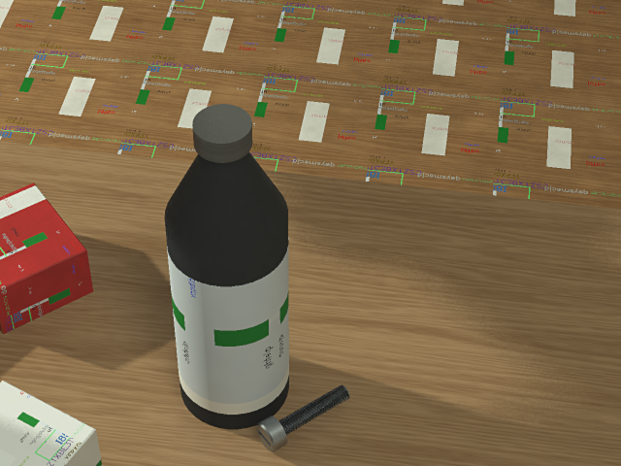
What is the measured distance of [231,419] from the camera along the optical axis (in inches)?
32.88

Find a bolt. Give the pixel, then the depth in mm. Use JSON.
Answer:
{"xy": [312, 410], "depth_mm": 837}

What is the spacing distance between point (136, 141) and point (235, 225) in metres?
1.26

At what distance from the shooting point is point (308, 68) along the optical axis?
2083mm

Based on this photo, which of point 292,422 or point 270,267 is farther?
point 292,422

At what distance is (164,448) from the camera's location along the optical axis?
0.83 m

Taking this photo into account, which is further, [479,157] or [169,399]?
[479,157]

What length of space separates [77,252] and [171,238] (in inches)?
6.13

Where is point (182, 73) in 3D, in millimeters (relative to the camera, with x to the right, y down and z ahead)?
(-187, -234, 2073)

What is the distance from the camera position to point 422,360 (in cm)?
88.0

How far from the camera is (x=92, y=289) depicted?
91.4 cm

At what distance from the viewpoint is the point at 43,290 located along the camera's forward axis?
88.7 centimetres

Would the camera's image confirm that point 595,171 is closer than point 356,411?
No

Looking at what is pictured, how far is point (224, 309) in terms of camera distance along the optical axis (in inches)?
30.05

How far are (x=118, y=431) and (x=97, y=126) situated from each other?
119.5cm

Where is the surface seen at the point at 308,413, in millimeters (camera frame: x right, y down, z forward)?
(-1, 106, 835)

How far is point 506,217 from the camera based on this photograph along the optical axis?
3.171 feet

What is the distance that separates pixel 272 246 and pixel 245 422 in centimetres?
14.3
